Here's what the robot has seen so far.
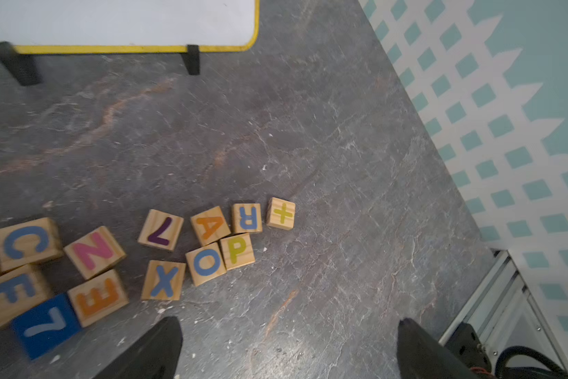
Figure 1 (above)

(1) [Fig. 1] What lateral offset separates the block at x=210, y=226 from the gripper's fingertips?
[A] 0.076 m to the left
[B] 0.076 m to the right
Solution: [A]
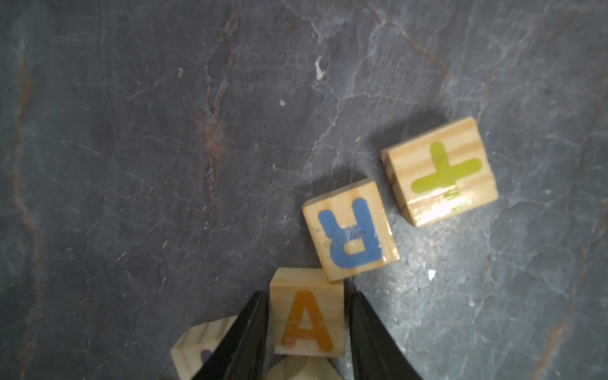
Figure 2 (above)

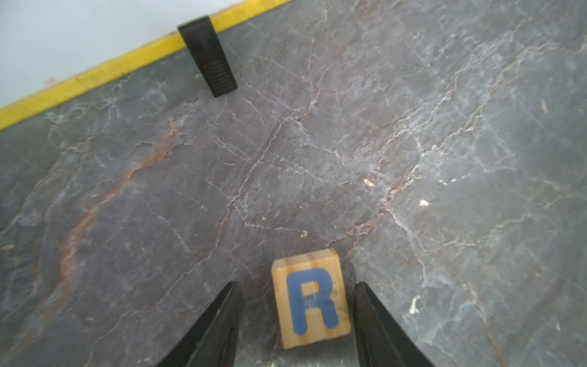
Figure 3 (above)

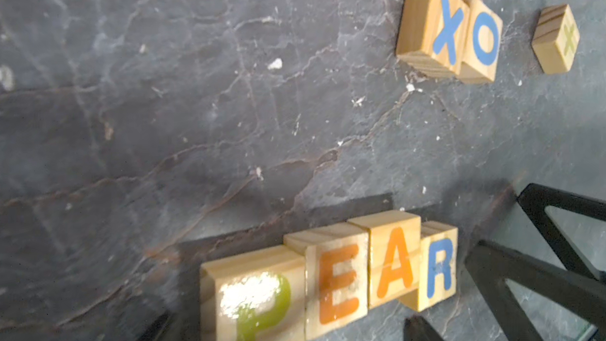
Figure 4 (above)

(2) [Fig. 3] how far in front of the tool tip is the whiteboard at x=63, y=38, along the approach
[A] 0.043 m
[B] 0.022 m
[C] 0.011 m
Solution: [B]
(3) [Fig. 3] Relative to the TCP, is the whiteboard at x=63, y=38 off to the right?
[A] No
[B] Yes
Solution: [A]
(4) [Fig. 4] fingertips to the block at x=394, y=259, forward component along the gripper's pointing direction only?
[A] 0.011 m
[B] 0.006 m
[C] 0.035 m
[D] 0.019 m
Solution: [C]
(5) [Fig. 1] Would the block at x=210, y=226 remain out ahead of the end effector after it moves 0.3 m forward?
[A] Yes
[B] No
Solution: [B]
